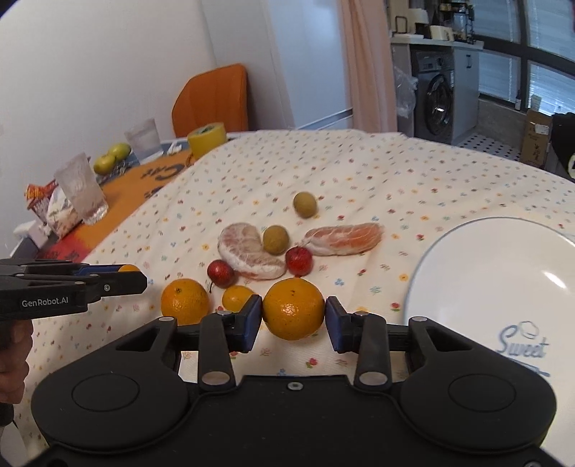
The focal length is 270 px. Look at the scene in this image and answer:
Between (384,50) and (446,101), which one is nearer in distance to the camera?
(384,50)

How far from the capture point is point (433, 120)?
57.44 inches

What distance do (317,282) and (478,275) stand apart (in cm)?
13.3

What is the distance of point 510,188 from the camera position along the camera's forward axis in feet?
0.864

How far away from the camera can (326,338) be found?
17.9 centimetres

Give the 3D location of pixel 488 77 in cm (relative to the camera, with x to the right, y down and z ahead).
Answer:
(179.2, -149.8, 166.6)

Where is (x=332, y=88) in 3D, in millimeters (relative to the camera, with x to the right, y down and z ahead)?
(151, -608, 962)

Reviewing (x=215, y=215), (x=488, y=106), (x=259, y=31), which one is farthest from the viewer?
(x=488, y=106)

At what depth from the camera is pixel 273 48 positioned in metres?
0.765

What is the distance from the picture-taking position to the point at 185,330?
0.088 m

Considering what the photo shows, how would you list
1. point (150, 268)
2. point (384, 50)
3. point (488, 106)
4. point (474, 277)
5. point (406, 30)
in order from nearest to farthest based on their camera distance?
1. point (474, 277)
2. point (150, 268)
3. point (384, 50)
4. point (406, 30)
5. point (488, 106)

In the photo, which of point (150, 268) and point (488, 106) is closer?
point (150, 268)

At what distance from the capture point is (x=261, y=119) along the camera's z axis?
1.044 meters

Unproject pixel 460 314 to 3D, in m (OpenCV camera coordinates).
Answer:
(0.117, 0.054, 0.159)

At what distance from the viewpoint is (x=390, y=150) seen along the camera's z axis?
0.381m

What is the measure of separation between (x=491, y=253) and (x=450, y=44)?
1860mm

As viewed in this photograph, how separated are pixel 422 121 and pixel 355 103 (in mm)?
640

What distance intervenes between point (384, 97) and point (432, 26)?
0.928 meters

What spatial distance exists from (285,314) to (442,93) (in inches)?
74.79

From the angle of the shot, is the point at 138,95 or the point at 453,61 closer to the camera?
the point at 138,95

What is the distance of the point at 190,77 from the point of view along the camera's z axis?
1064mm

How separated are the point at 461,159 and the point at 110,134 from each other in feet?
4.267

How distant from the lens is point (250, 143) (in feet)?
1.595
